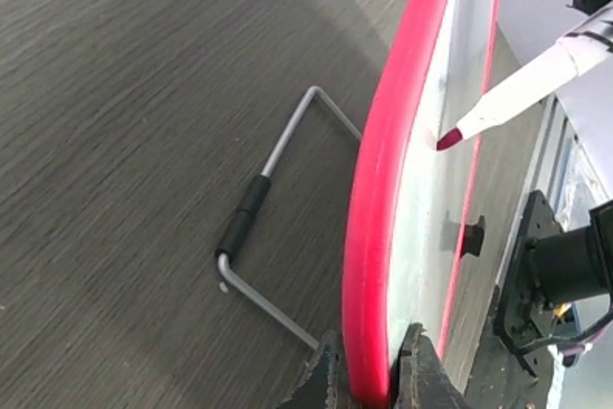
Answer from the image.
Prompt: Identify whether the marker is left or right of the gripper in the image.
Response: Right!

Prompt: How far away along the pointing direction is the marker from the gripper fingertips (cm)? No need to be exact.
Response: Approximately 4 cm.

